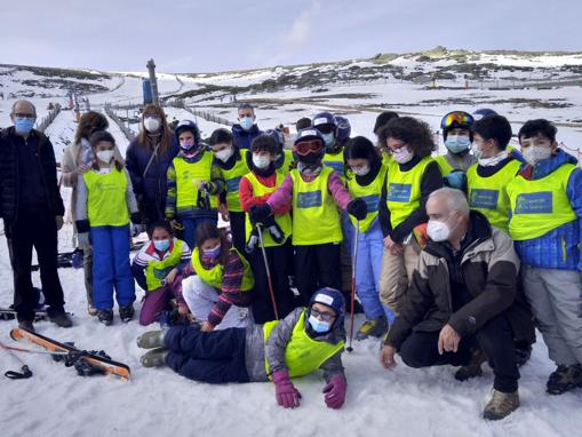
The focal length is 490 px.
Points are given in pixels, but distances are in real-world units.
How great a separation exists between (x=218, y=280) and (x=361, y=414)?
1.75 m

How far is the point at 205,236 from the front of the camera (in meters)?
4.03

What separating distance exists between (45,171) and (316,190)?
2.45 meters

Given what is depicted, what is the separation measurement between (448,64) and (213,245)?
2463 inches

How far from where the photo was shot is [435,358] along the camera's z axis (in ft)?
10.4

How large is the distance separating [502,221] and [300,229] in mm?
1578

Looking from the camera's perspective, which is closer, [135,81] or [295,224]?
[295,224]

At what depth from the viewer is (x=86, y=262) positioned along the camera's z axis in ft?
15.6

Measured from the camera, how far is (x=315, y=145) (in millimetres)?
3988

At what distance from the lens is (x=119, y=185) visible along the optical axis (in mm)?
4599

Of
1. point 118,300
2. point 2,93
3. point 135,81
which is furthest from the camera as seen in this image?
point 135,81

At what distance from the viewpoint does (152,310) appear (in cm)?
459

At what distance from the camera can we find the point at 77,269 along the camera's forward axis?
21.3 feet

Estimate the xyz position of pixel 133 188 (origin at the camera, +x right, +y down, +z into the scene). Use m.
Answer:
(-1.58, -0.30, 4.90)

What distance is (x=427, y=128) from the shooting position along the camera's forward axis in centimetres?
381

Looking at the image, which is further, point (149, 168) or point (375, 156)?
point (149, 168)

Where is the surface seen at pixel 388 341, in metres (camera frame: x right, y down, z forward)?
(0.66, 0.84, 3.32)

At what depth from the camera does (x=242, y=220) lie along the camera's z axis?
4875 mm

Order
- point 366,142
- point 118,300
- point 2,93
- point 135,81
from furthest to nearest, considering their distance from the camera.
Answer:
1. point 135,81
2. point 2,93
3. point 118,300
4. point 366,142

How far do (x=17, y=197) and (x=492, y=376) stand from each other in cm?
410

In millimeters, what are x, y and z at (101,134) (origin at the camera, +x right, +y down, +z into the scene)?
(-1734, -768, 4488)

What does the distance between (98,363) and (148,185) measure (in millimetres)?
1889

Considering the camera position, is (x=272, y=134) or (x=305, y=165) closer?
(x=305, y=165)
